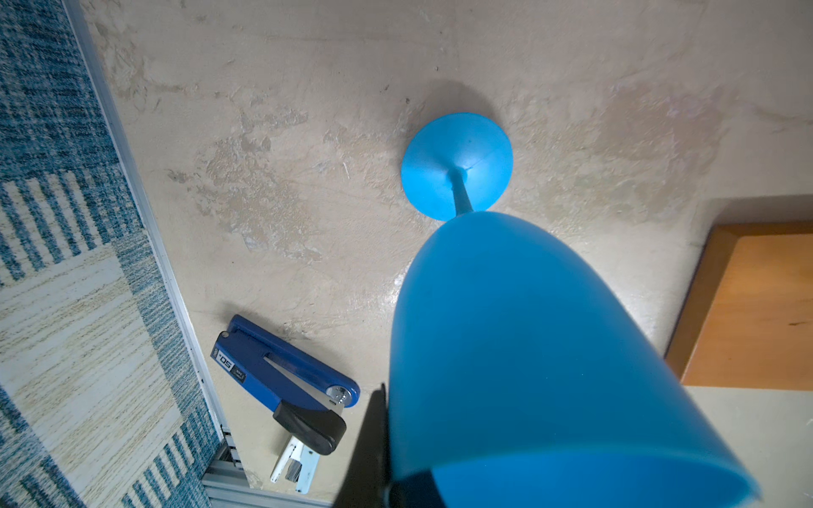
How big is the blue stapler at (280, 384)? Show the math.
Physical span ≈ 13.8 cm
Edge pixels: (214, 346), (343, 421)
Apparent span = sqrt((343 - 214)^2 + (421 - 346)^2) = 149 px
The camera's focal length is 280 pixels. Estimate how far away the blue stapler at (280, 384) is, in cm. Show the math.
Distance from the camera = focal length * physical span / apparent span = 280 * 13.8 / 149 = 25.9 cm
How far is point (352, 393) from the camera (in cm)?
30.2
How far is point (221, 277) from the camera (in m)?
0.277
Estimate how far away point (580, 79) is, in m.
0.177
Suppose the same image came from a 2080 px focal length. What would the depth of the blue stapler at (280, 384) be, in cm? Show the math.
Distance from the camera = focal length * physical span / apparent span = 2080 * 13.8 / 149 = 192.6 cm
